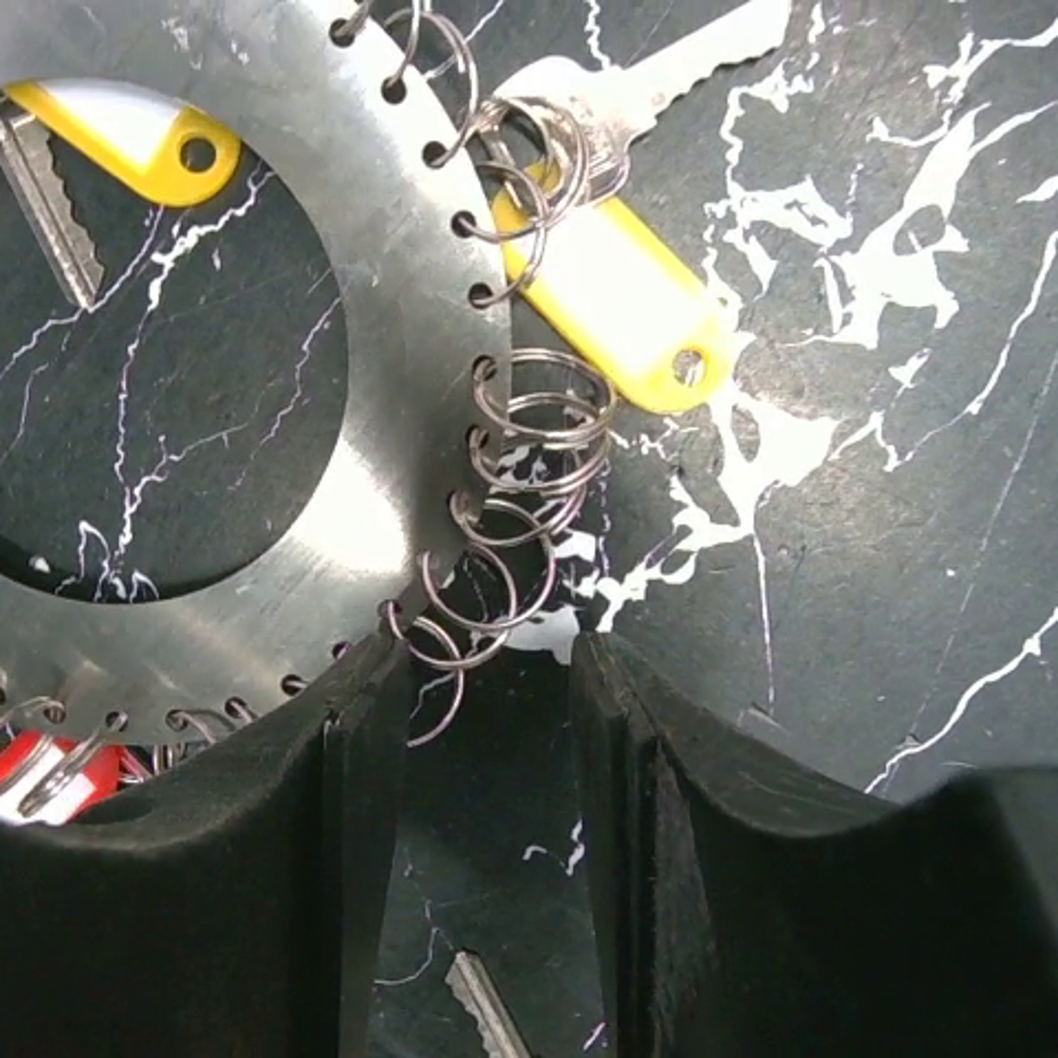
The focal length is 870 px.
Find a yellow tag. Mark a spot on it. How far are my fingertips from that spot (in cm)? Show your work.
Where the fingertips would meet: pixel (461, 635), depth ≈ 14.9 cm
Yellow tag: pixel (157, 144), depth ≈ 14.1 cm
Forward = object depth - fingertip depth = 14.1 - 14.9 = -0.8 cm
Right of the fingertips ≈ -5.0 cm
Down from the fingertips ≈ -8.1 cm
Straight-line distance = sqrt(forward^2 + right^2 + down^2) = sqrt((-0.8)^2 + (-5.0)^2 + (-8.1)^2) = 9.6 cm
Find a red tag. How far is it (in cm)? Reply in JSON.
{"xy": [98, 772], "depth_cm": 16.0}
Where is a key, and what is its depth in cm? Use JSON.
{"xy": [9, 133], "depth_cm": 14.4}
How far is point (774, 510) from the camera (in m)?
0.151
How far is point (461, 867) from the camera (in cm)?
16.6
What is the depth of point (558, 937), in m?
0.168
